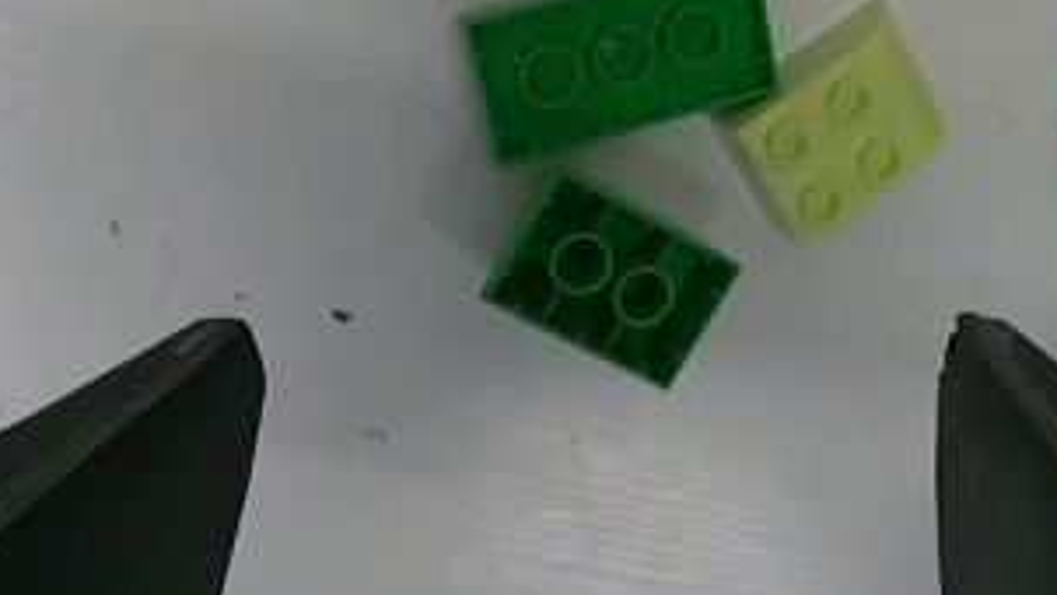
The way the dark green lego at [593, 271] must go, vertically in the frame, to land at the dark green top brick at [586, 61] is up.
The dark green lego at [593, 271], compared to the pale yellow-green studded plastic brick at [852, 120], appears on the left side in the image.
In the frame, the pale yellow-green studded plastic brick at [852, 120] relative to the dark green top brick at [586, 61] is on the right.
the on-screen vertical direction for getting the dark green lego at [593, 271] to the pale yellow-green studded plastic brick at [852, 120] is up
